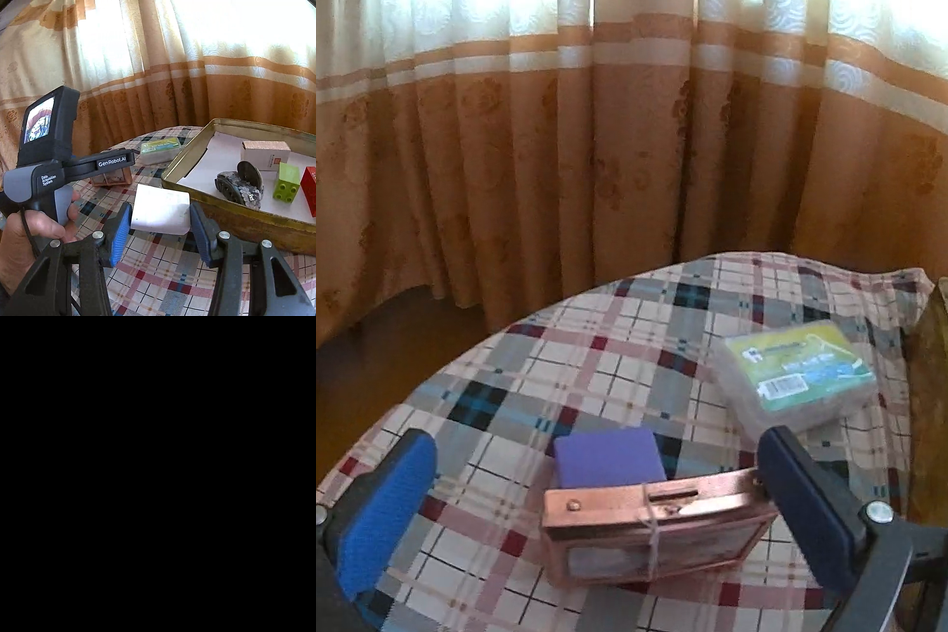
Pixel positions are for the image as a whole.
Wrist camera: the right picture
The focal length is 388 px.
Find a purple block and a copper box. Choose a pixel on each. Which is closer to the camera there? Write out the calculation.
Purple block: pixel (606, 455), depth ≈ 13.7 cm
Copper box: pixel (650, 527), depth ≈ 9.4 cm
Compare the depths: 9.4 < 13.7
Answer: copper box
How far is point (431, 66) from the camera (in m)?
0.638
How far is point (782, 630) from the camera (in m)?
0.094
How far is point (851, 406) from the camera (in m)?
0.160
